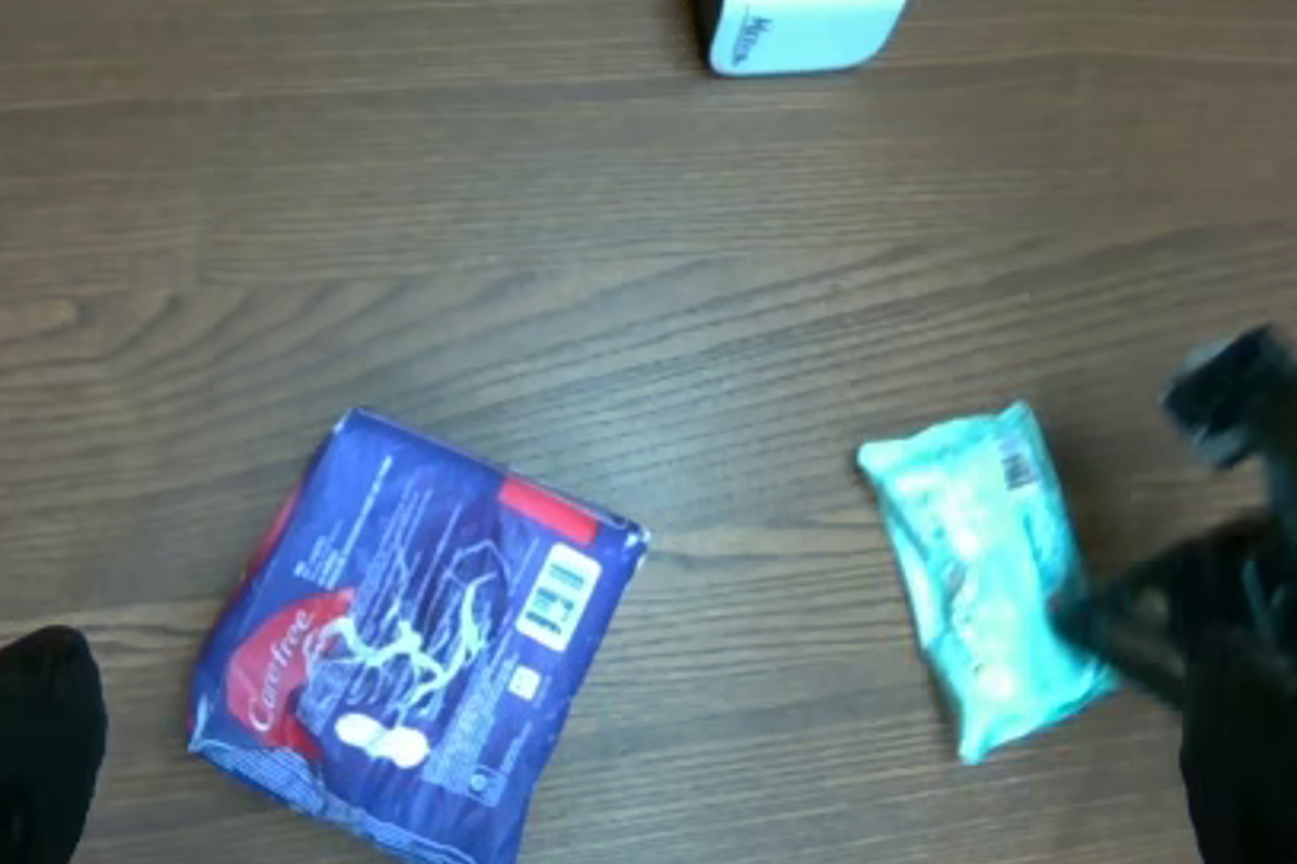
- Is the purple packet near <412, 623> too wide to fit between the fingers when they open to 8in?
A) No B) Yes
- A) No
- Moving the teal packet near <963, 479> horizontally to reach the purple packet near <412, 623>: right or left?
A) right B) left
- B) left
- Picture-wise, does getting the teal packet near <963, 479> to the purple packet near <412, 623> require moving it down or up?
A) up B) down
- B) down
